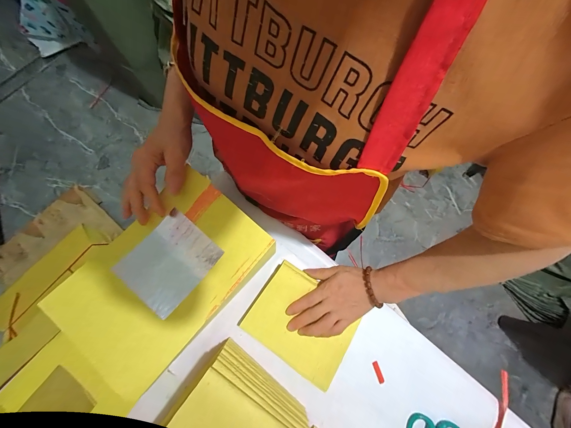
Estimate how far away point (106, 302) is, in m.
0.28
